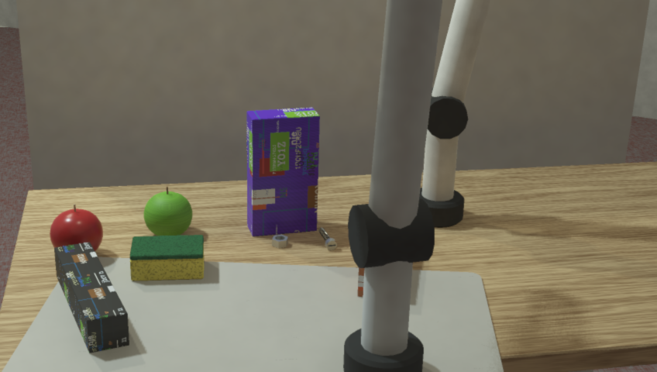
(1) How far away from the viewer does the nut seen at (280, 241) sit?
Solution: 1.28 m
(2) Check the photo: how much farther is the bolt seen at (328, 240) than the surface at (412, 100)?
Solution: 0.42 m
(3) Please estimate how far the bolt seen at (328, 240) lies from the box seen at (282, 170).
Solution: 0.11 m
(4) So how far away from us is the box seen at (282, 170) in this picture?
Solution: 1.29 m
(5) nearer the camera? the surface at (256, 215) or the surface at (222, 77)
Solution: the surface at (256, 215)
